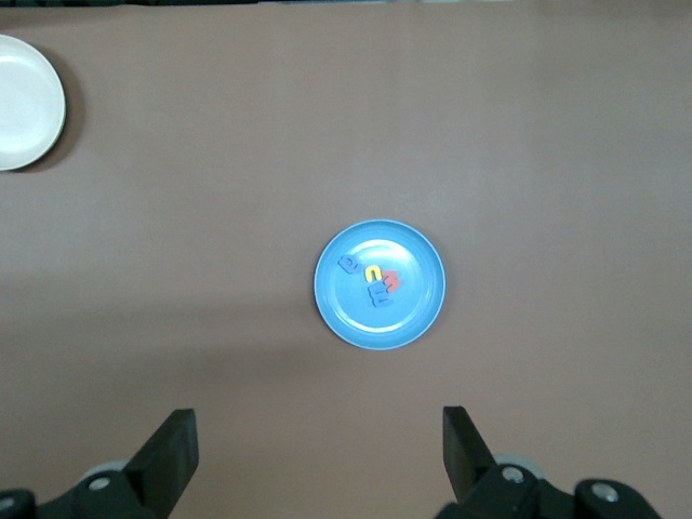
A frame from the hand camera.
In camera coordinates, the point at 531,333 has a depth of 0.656 m.
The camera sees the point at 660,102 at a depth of 0.639 m.
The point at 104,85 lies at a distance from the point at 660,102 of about 0.856 m.
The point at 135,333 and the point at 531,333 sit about 0.624 m from each other.
